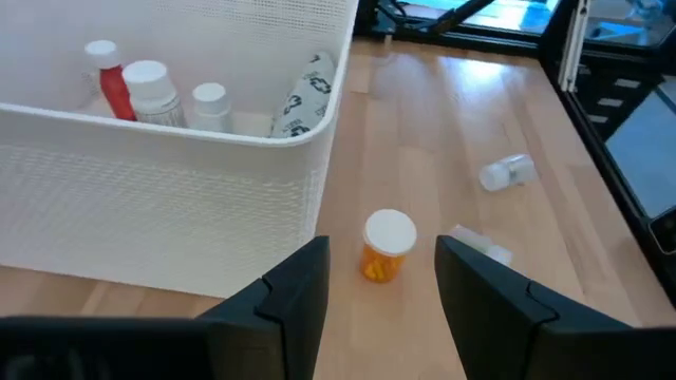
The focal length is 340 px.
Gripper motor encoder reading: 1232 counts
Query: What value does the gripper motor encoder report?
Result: 1232 counts.
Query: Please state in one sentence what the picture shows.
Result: The picture shows a black robotic gripper above a wooden surface with a white bin of bottles and a few small containers beside it.
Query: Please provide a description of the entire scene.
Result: A white bin on a pale wooden surface holds several white-capped bottles and a patterned packet. An orange bottle with a white cap and two small clear containers with white caps lie or stand outside the bin. Two black gripper fingers extend into view from the bottom of the photo.
Query: How wide must the gripper open to fit around the orange bottle near (386, 245)? Report lengths in cm. Round it. Spell it out.
Result: four centimetres
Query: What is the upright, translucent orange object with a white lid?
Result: It is a pill bottle.
Query: How long is the orange bottle near (386, 245), measured along its longest visible side? Report lengths in cm. Round it. Spell it out.
Result: seven centimetres
